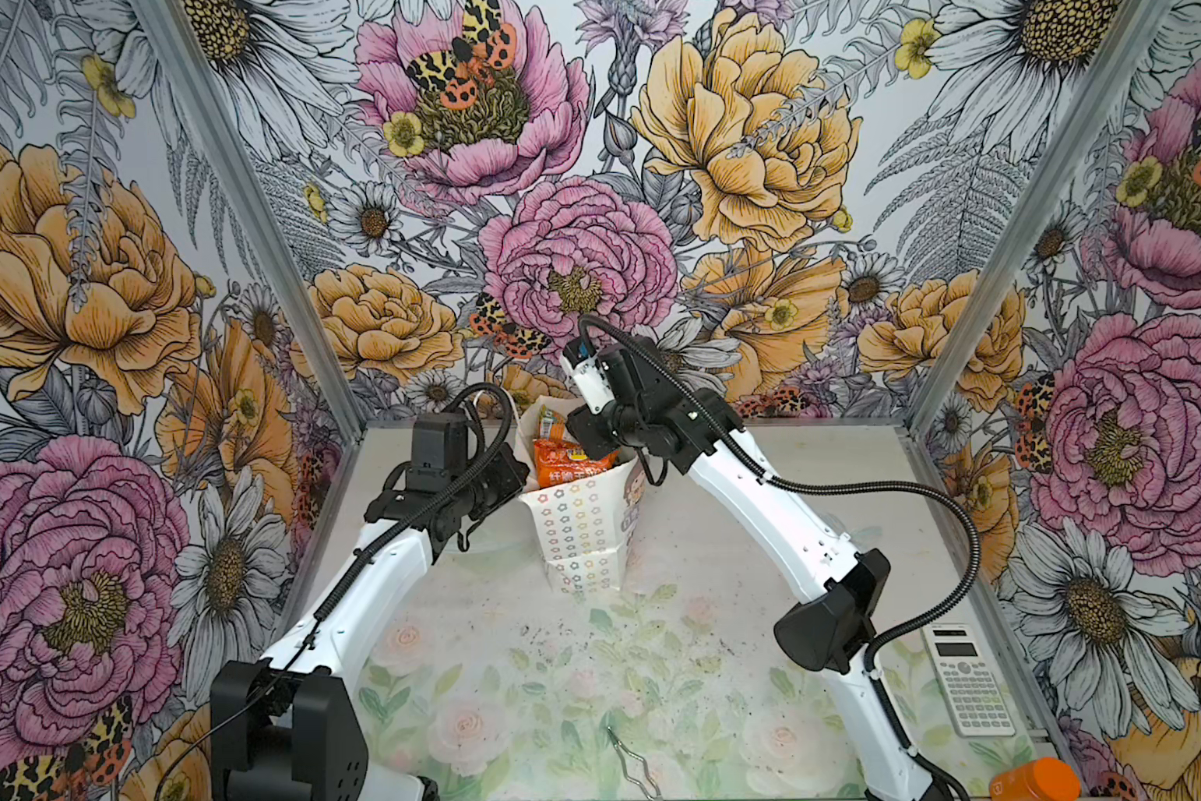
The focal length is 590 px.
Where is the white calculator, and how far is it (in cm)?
(980, 710), 85.0 cm
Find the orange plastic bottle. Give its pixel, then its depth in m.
(1044, 783), 0.708 m
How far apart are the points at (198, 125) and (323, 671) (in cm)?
79.7
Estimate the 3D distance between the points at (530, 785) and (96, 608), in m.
0.554
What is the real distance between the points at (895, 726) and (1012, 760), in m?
0.350
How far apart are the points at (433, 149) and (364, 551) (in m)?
0.642
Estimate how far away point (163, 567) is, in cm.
74.5
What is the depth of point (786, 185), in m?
0.905
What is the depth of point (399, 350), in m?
1.139
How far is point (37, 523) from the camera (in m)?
0.583
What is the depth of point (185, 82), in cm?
76.3
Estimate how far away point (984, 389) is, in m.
1.067
